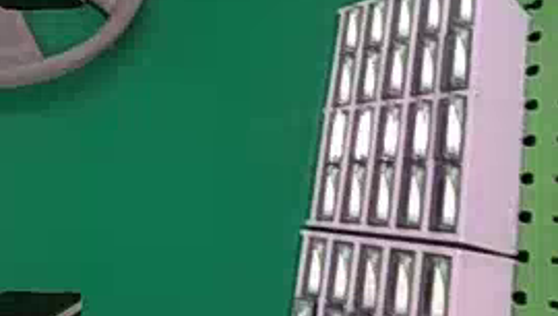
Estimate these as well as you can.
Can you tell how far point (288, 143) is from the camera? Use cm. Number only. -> 61.0
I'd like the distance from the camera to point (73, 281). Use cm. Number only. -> 44.5
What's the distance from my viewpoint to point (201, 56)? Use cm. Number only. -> 53.5
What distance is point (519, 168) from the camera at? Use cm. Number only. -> 56.7
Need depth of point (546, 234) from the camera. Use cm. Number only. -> 53.1
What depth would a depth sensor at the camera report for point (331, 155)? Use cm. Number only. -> 61.0
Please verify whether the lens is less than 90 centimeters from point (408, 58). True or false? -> True
